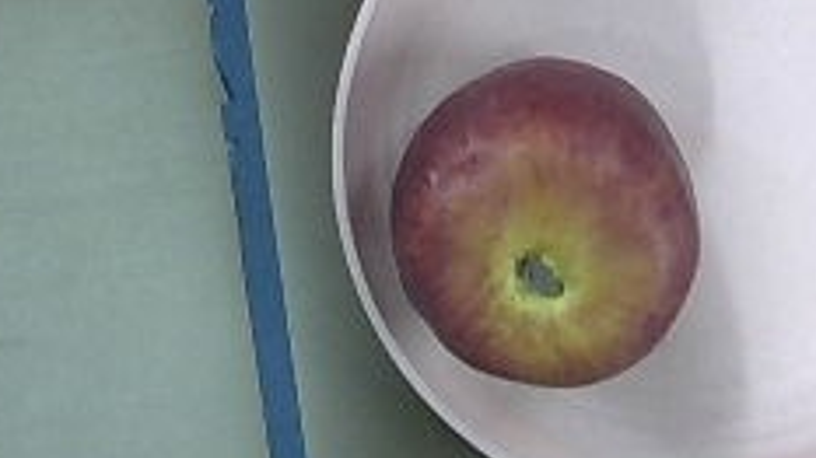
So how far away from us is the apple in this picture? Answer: I'd say 36.0 cm.
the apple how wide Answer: Something like 6.8 cm.
